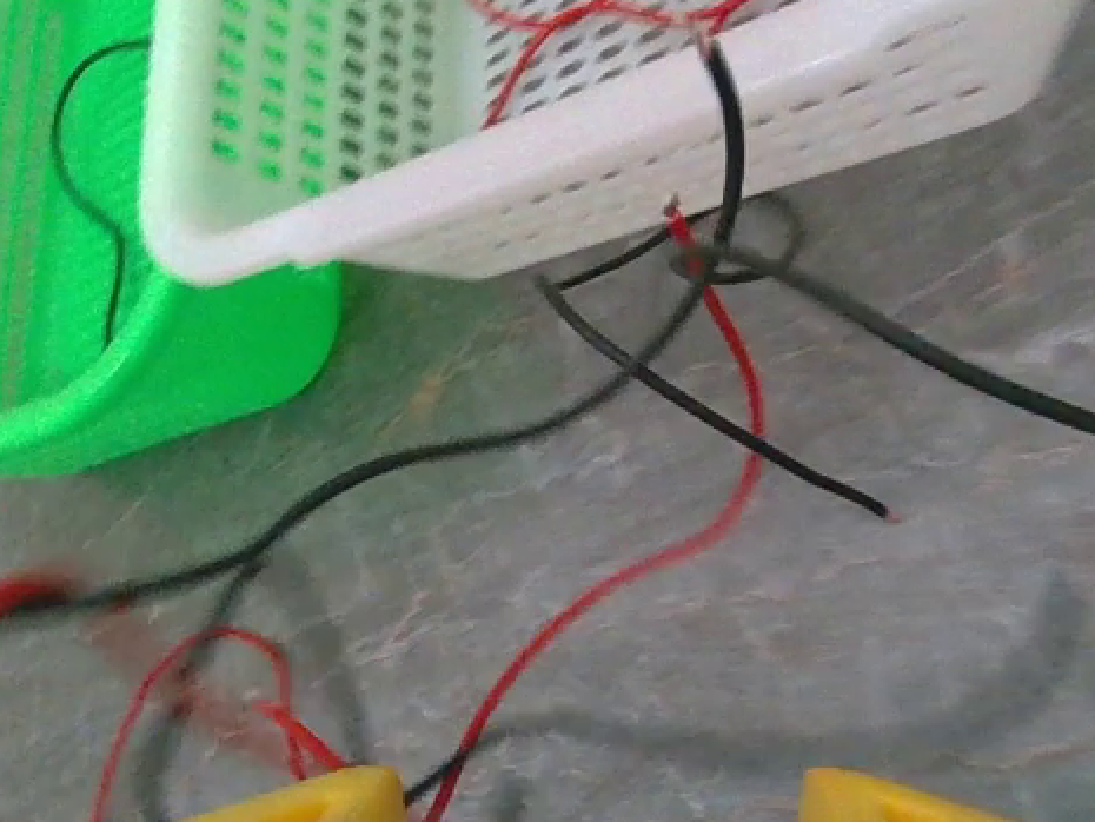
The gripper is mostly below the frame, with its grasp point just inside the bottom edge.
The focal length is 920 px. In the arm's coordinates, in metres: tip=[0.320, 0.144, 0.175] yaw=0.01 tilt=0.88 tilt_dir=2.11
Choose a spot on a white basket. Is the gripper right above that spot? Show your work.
White basket: pixel (326, 74)
Going straight down, the gripper lands at: (938, 759)
Gap right in the picture ≈ -0.158 m
Gap up in the picture ≈ 0.216 m
Picture right, in the arm's axes = (cos(yaw), sin(yaw)) = (cos(0.01), sin(0.01)) = (1.000, 0.010)
Picture up, in the arm's axes = (-sin(yaw), cos(yaw)) = (-0.010, 1.000)
Move = gap right × picture right + gap up × picture up = -0.158 × (1.000, 0.010) + 0.216 × (-0.010, 1.000) = (-0.160, 0.214) m
New position = tip + move = (0.320, 0.144) + (-0.160, 0.214) = (0.160, 0.358) m
Distance to move = √((-0.160)² + 0.214²) = 0.267 m
Lined up (within 0.02 m)? 0.267 ≥ 0.02, so no
